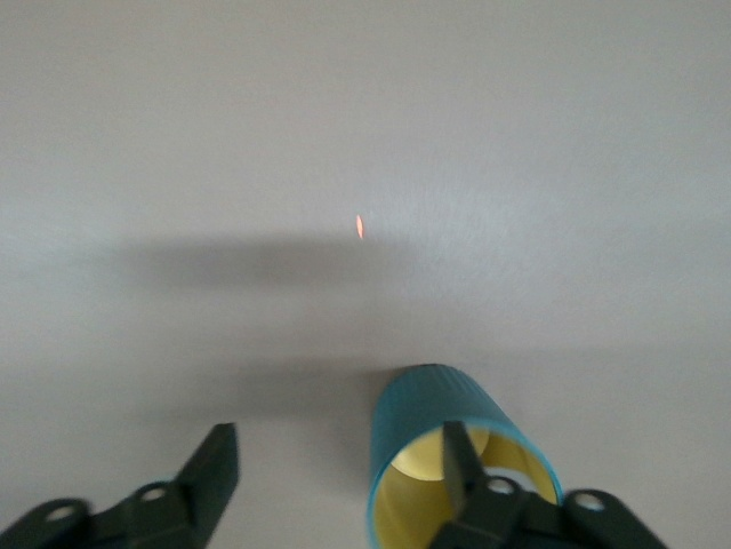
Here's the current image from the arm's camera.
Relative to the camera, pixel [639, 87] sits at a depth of 0.252 m.
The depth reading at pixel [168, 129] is 0.257 m.
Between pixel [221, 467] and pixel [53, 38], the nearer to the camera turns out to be pixel [221, 467].
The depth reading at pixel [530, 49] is 0.251 m.
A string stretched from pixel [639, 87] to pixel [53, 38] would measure 0.339 m.
